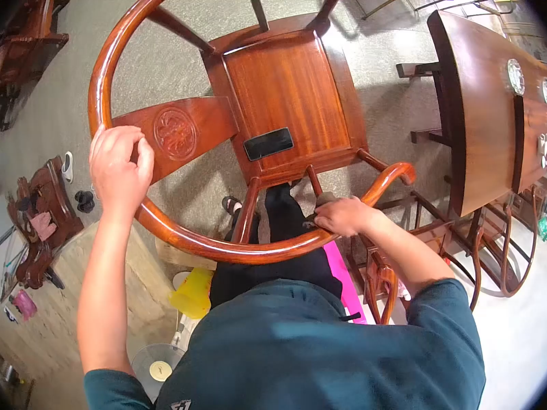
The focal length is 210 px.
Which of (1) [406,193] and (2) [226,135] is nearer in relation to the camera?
(2) [226,135]

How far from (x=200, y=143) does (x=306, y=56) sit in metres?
0.471

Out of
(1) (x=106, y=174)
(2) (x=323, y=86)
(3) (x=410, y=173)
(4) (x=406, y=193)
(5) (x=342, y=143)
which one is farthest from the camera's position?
(4) (x=406, y=193)

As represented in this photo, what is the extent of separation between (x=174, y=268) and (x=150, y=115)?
162.4 centimetres

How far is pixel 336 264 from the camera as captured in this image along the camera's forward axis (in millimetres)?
1007

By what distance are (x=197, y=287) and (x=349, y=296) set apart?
923mm

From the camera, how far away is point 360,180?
129.2cm

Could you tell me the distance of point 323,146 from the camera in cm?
71.4

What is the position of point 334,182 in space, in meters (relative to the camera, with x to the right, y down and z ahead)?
(0.380, -0.140, 1.281)

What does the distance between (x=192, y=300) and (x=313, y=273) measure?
3.415ft

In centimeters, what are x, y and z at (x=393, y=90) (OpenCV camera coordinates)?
(74.7, -70.8, 101.0)

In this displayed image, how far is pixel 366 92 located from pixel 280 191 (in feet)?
2.561

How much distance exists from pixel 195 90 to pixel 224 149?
0.407m

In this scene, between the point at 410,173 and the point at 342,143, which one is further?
the point at 342,143

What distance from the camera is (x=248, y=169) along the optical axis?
75.9 cm

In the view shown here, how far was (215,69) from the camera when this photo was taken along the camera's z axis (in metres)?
0.599

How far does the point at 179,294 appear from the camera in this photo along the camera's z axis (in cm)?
125.6

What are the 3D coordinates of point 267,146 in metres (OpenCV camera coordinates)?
(-0.022, -0.204, 0.714)

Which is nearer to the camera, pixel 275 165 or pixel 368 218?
pixel 368 218

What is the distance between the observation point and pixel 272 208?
1.022m

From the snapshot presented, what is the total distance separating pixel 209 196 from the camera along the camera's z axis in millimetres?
1307

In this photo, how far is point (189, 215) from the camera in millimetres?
1393

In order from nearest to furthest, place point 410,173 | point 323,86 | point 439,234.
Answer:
point 410,173, point 323,86, point 439,234
